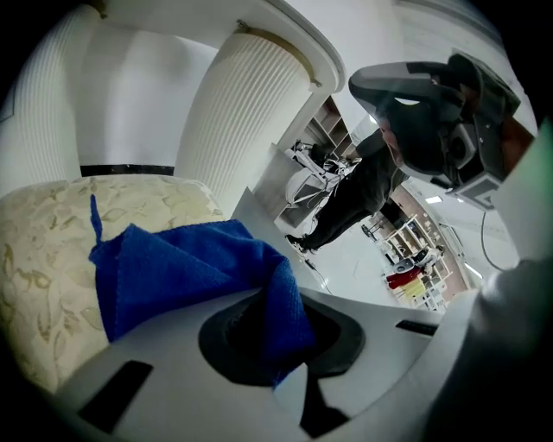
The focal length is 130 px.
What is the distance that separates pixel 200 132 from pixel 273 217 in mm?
850

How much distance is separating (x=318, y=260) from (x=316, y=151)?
47.41 inches

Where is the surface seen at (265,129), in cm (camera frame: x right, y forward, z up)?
(-2.7, 31.2, 25.9)

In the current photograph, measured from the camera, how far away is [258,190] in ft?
3.81

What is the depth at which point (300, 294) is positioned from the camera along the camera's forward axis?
88 mm

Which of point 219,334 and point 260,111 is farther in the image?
point 260,111

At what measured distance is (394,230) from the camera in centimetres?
355.2

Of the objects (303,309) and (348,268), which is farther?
(348,268)

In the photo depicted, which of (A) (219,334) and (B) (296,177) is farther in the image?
(B) (296,177)

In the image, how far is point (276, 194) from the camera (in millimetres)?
1047

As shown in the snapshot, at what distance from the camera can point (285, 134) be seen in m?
0.90

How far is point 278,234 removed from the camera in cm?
91.3

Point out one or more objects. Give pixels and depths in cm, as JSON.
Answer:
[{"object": "blue cloth", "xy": [190, 277], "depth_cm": 9.6}]

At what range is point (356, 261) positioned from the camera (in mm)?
2130

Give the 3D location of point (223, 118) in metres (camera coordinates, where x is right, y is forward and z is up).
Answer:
(-0.127, 0.254, 0.254)

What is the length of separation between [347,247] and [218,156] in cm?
255.3

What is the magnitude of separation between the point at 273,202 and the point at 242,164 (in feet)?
2.31

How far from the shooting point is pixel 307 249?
137.3 cm
